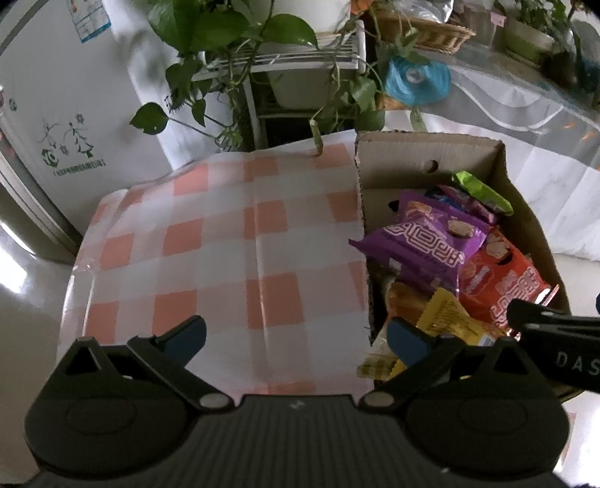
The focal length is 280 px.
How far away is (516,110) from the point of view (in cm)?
31.4

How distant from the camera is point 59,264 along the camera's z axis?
0.727 meters

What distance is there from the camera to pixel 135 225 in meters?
0.363

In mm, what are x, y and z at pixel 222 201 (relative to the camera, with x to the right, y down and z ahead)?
(-103, -72, 373)

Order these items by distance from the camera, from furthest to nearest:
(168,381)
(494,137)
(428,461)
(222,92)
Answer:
(494,137)
(222,92)
(168,381)
(428,461)

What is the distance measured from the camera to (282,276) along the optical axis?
0.957 feet

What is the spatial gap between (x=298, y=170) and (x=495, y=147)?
10.90 inches

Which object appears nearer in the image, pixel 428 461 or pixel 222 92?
pixel 428 461

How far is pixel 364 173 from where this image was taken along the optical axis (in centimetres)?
31.6

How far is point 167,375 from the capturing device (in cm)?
6.9

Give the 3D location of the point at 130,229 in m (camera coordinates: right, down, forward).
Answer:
(-0.245, -0.035, 0.359)

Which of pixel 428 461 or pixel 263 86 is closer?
pixel 428 461

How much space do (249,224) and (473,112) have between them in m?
0.404

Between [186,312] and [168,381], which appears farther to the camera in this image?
[186,312]

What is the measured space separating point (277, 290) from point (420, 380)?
22.2 centimetres

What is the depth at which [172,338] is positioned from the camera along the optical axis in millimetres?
103

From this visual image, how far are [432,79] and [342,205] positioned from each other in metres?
0.258

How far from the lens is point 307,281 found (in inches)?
11.25

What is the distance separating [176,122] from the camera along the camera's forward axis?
1.315 ft

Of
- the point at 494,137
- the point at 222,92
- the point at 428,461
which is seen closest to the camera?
the point at 428,461

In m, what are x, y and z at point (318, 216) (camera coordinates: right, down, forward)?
(0.027, -0.045, 0.336)

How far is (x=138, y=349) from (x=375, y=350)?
0.140 meters

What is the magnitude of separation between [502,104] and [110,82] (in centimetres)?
60.7
